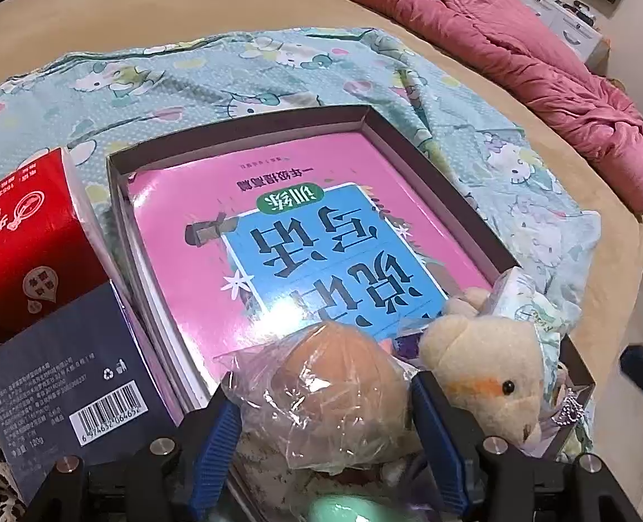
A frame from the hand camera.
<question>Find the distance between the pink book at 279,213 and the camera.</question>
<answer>23.0 centimetres.</answer>
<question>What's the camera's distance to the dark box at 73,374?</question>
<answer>9.2 centimetres.</answer>
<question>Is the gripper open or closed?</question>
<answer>It is open.</answer>
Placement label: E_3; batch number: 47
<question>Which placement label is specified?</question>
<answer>The specified placement label is E_3.</answer>
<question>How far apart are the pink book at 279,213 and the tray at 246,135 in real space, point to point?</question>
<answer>7.5 centimetres.</answer>
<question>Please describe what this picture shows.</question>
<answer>The picture shows a gripper near an orange item in clear plastic, with a dark-rimmed box holding a pink book and a plush toy on a patterned cloth.</answer>
